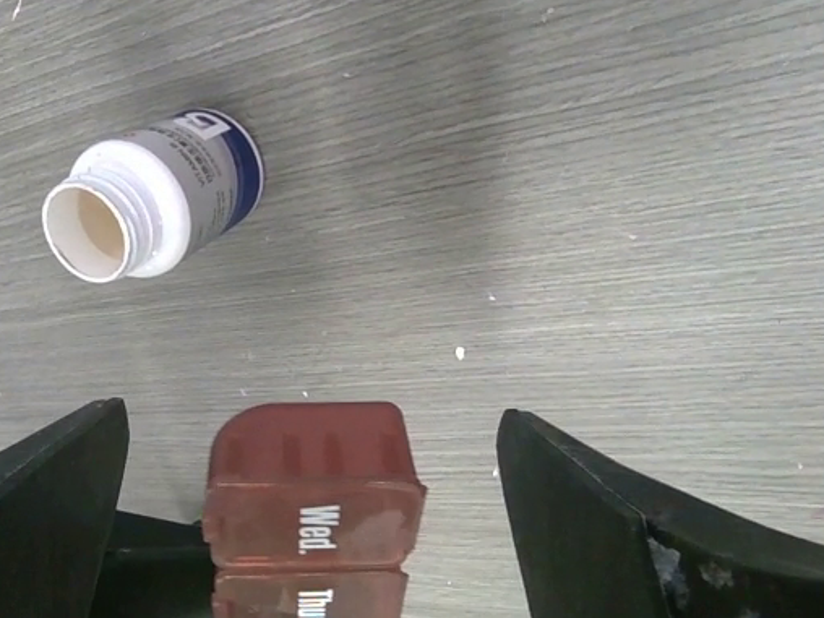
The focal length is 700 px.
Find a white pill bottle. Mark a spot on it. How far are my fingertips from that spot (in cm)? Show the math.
Where the fingertips would meet: at (305, 422), depth ≈ 14.9 cm
White pill bottle: at (161, 187), depth ≈ 23.5 cm
Forward = object depth - fingertip depth = 23.5 - 14.9 = 8.6 cm
Right of the fingertips ≈ -5.0 cm
Down from the fingertips ≈ -6.9 cm
Straight-line distance = sqrt(forward^2 + right^2 + down^2) = sqrt(8.6^2 + (-5.0)^2 + (-6.9)^2) = 12.1 cm
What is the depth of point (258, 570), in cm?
13.7
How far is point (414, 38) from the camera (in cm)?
24.7
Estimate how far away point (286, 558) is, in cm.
13.6
